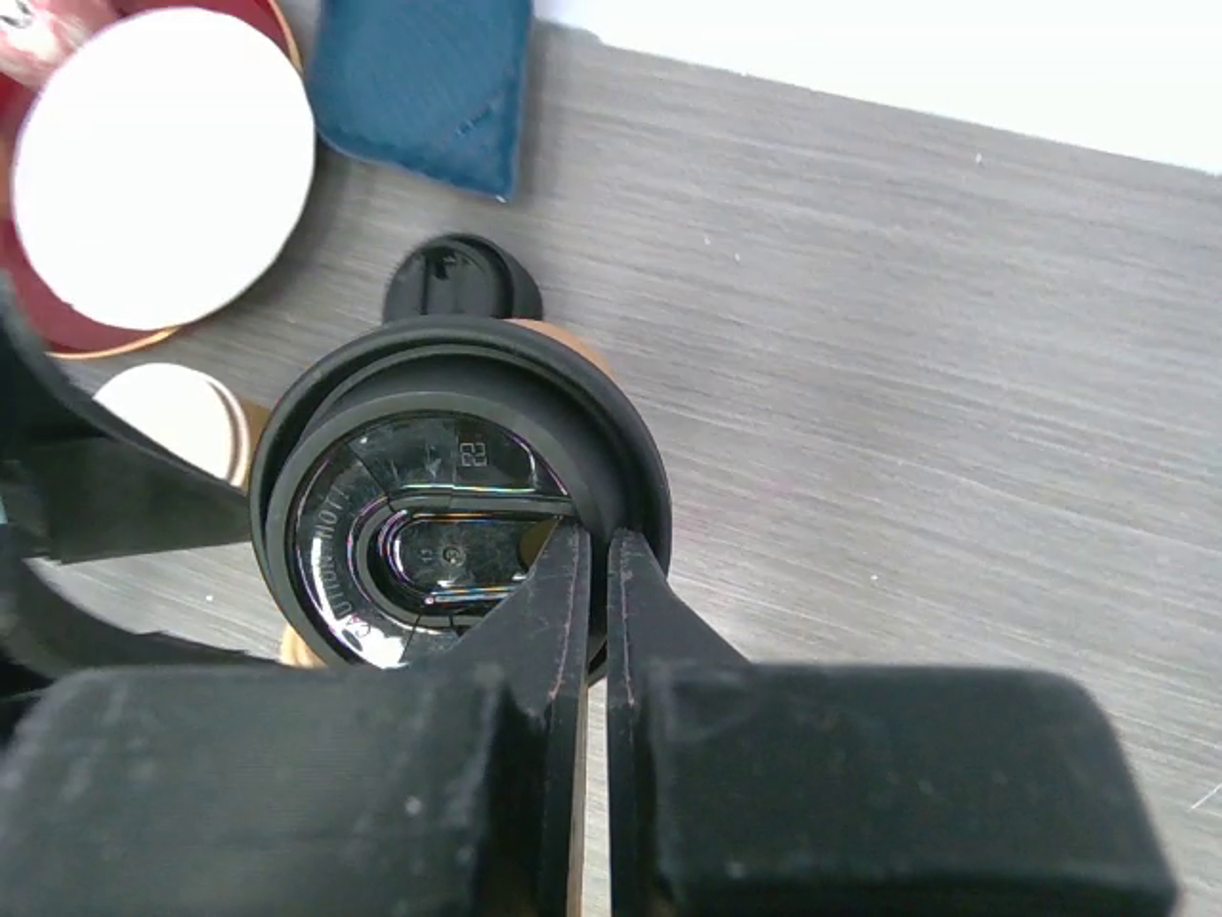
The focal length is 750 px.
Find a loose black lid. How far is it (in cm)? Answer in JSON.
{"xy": [459, 283], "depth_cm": 41.8}
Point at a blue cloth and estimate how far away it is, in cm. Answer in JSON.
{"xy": [424, 77], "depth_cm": 46.3}
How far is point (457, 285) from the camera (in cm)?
41.9
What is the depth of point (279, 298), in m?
0.489
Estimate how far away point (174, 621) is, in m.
0.479
